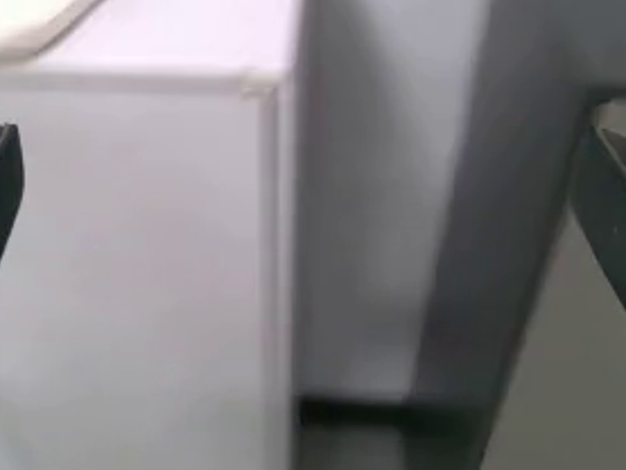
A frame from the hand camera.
So how far away from us is the spot at pixel column 432, row 1 in this picture in centimetres?
Answer:
about 76.8 cm
Distance of the spot at pixel column 161, row 105 from the lens in centimetres?
Answer:
about 47.8 cm
The spot at pixel column 123, row 59 — depth in centimetres?
Answer:
about 45.7 cm
Give me the range from the camera to the spot at pixel column 141, row 238. Answer in centimetres.
Answer:
about 58.1 cm
Quick one: depth of the spot at pixel column 423, row 1 in centimetres?
Answer:
about 76.8 cm
